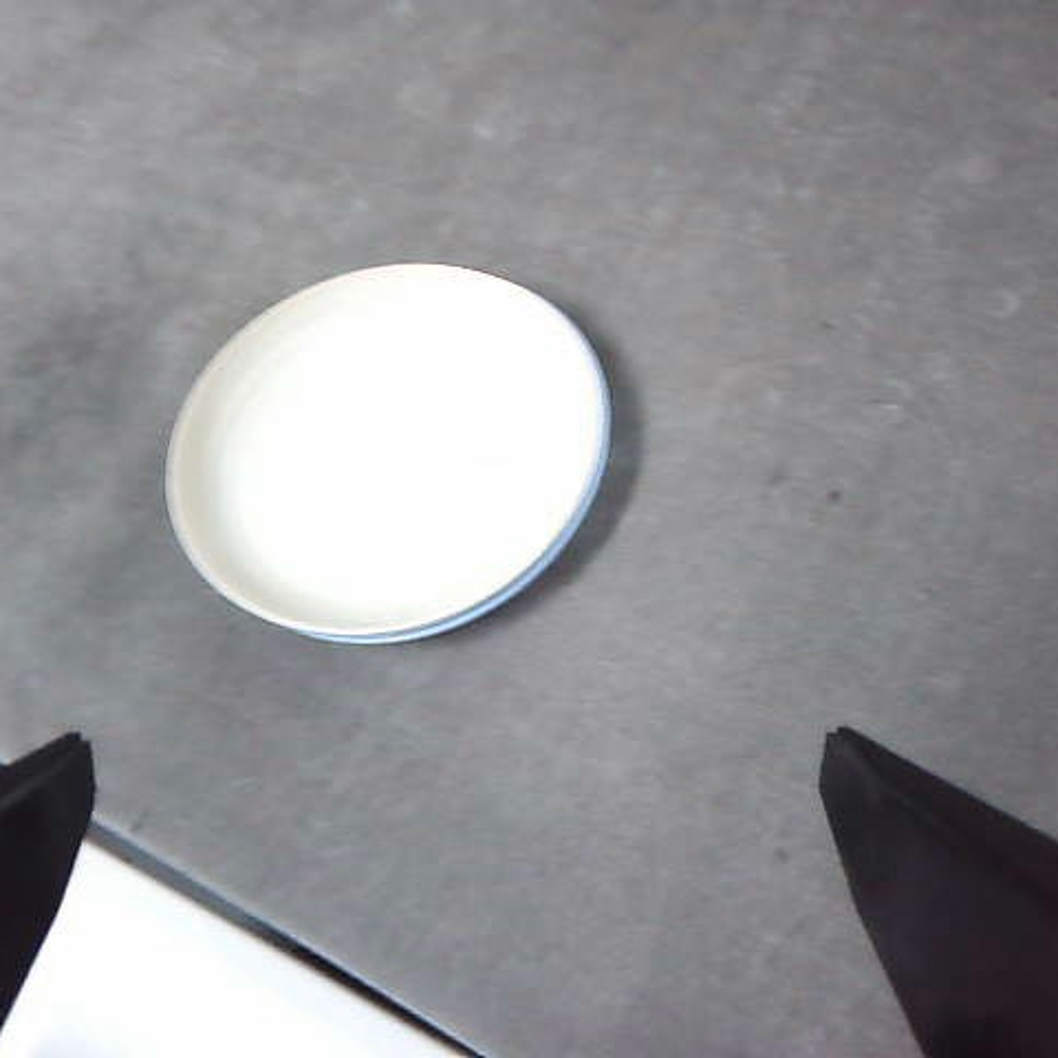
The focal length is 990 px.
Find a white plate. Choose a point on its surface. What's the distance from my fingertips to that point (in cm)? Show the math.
Where the fingertips would meet: at (464, 764), depth ≈ 12.3 cm
White plate: at (384, 446), depth ≈ 48.2 cm
Forward = object depth - fingertip depth = 48.2 - 12.3 = 35.9 cm
Right of the fingertips ≈ -3.6 cm
Down from the fingertips ≈ -6.8 cm
Straight-line distance = √(forward² + right² + down²) = √(35.9² + (-3.6)² + (-6.8)²) = 36.7 cm
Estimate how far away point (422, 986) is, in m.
0.373
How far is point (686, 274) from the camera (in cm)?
48.6
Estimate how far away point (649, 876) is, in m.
0.368
